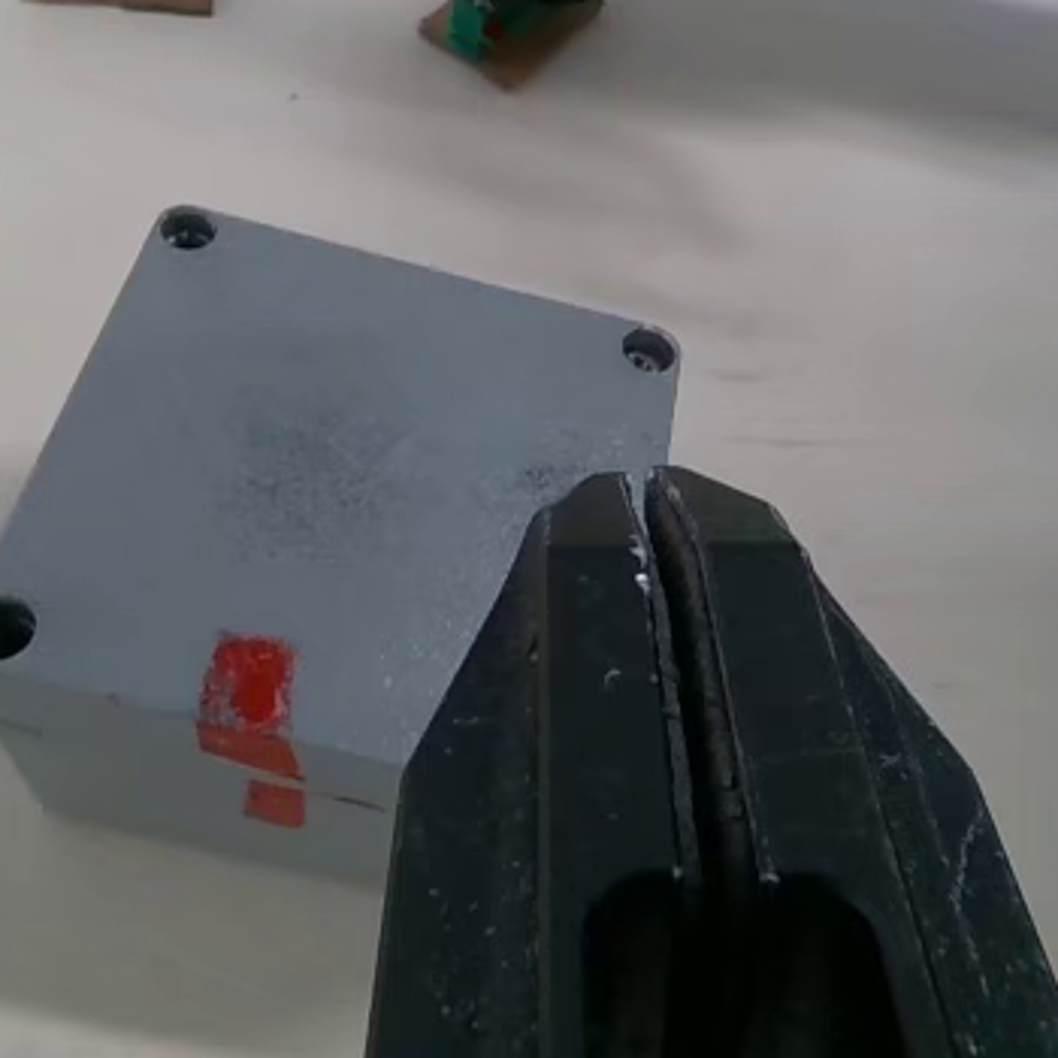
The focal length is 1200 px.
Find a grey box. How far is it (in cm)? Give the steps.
Position in the image: (300, 460)
Endpoints: (167, 836), (441, 277)
Size in pixels = √((441 − 167)² + (836 − 277)²) = 623 px
Physical size ≈ 8.7 cm
Distance from the camera = focal length × physical size / size in pixels = 1200 × 8.7 / 623 = 16.8 cm
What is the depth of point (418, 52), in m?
0.284
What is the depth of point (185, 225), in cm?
17.3
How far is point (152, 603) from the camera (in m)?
0.138
